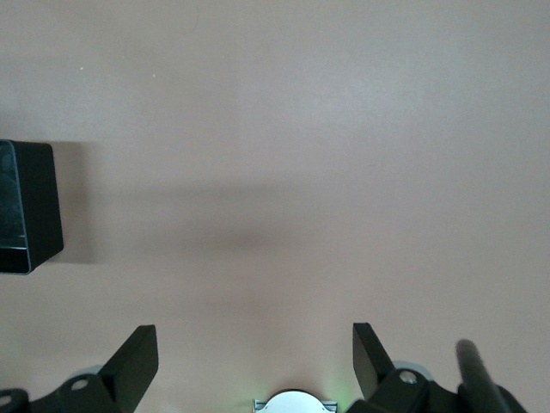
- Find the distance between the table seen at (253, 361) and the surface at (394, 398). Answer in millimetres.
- 703 millimetres
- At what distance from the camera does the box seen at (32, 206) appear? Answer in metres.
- 0.589 metres
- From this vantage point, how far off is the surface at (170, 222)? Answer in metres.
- 0.671 metres
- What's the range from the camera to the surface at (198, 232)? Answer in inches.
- 26.4 inches
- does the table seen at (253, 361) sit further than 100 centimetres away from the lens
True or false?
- false
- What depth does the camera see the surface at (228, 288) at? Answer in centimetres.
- 69.5 centimetres
